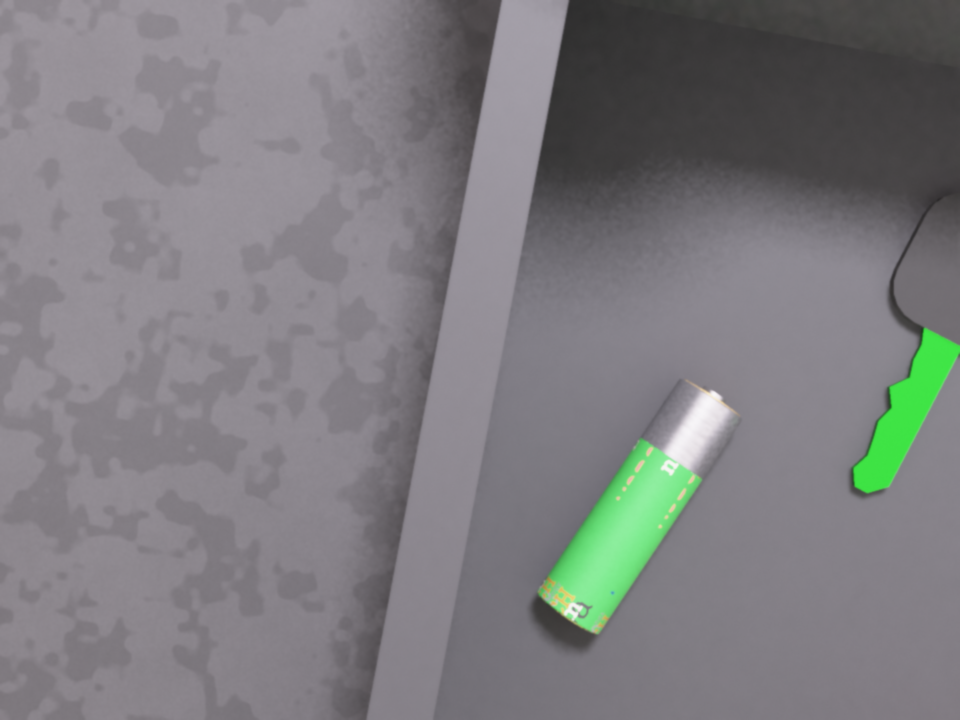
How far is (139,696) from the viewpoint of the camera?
0.353 meters

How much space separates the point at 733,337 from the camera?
34.9 cm

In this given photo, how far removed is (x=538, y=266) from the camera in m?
0.349

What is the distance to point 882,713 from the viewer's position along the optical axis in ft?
1.147

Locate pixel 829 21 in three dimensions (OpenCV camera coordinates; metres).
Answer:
(0.064, -0.062, 0.328)

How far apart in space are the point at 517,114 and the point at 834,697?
142 mm

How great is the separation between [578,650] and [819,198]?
100mm

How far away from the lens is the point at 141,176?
0.352 metres

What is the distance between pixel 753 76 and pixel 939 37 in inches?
1.52

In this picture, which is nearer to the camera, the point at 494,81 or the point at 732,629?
the point at 494,81

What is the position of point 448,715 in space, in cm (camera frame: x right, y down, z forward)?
(-0.6, 7.0, 35.0)

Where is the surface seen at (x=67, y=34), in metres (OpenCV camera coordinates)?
(-0.081, -0.064, 0.351)

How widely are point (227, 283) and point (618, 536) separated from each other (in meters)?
0.091

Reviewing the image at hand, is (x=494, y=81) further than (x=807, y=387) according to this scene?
No

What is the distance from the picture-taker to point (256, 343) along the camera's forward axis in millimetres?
352

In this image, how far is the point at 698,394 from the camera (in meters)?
0.335

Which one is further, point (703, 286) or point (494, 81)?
point (703, 286)

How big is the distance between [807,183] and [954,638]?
9.4 centimetres

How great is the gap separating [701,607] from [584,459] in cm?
3.7

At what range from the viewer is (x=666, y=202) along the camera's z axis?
0.348m

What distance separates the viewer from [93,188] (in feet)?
1.154
